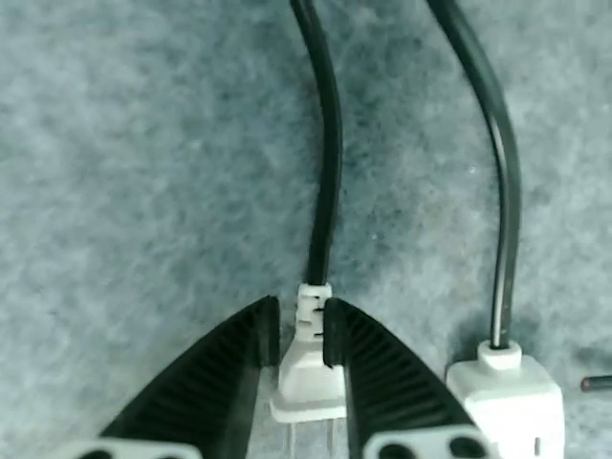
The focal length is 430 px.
- shallower of pixel (346, 309) and pixel (82, 47): Pixel (82, 47)
- camera depth of pixel (114, 173): 0.104 m
- sensor-to-pixel (204, 150) distance: 0.103 m
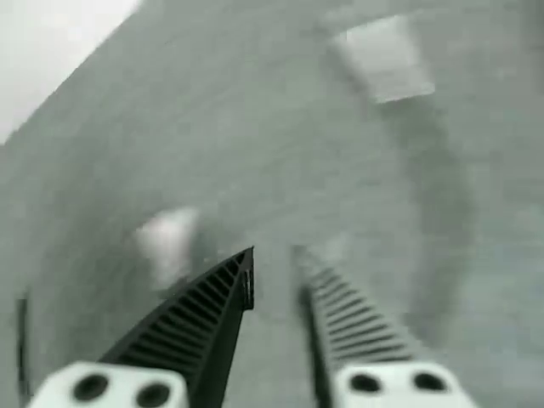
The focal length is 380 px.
- shallower of pixel (127, 354) and pixel (204, 134): Pixel (127, 354)
- camera depth of pixel (261, 261): 0.207 m
- sensor-to-pixel (511, 39) distance: 0.178 m
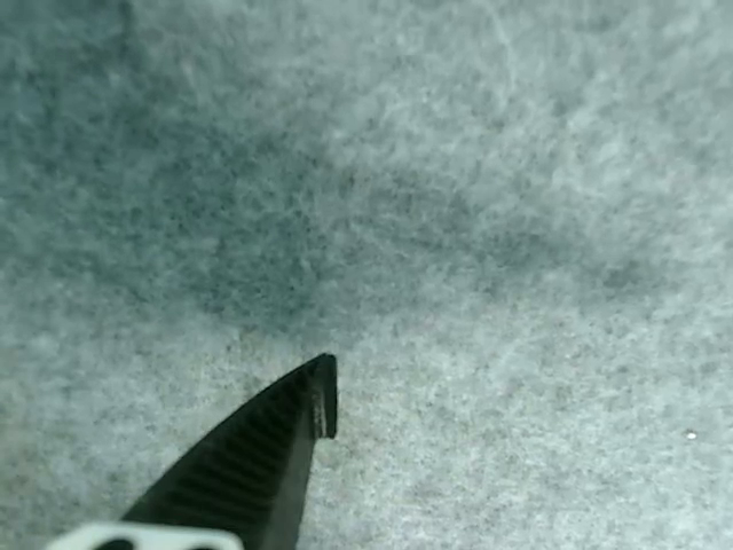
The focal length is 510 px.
- camera depth of pixel (654, 169): 0.115 m
- sensor-to-pixel (675, 194) distance: 0.117 m
